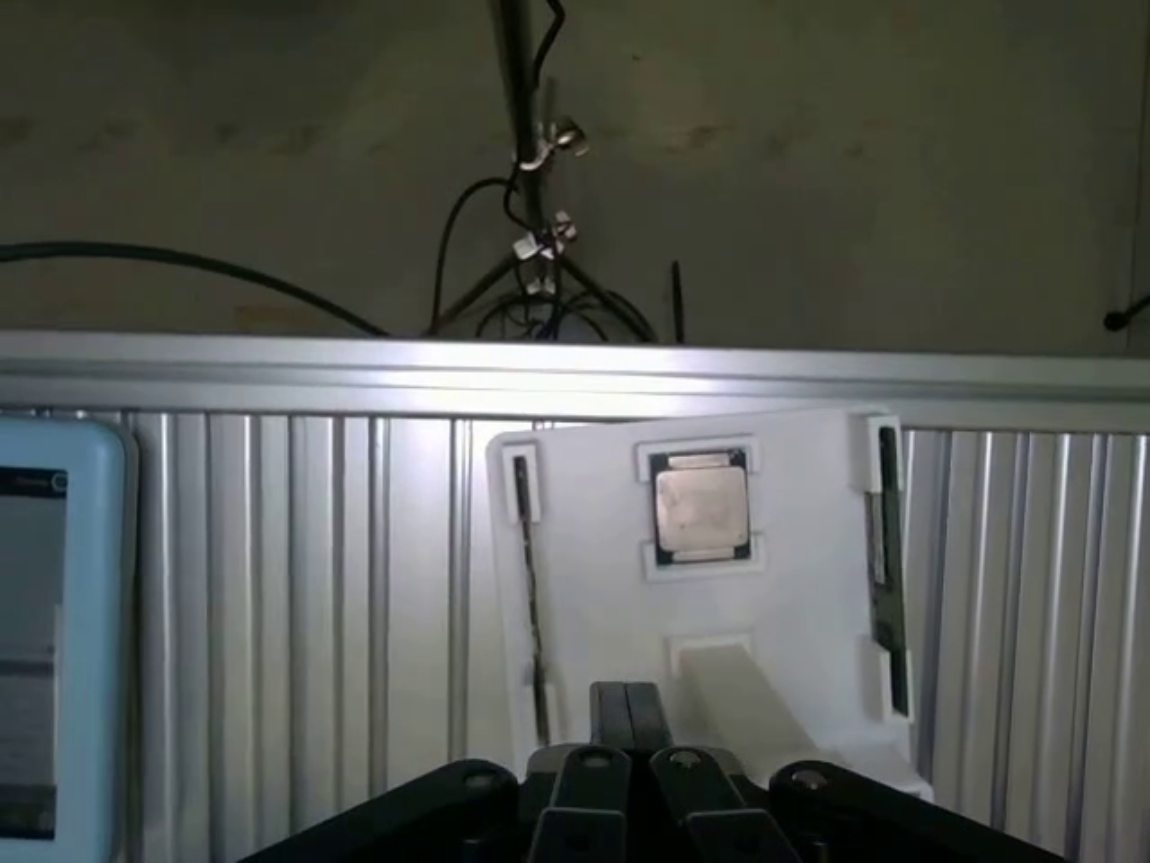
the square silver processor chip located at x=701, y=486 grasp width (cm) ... 4.3
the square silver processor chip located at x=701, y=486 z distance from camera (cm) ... 32.6
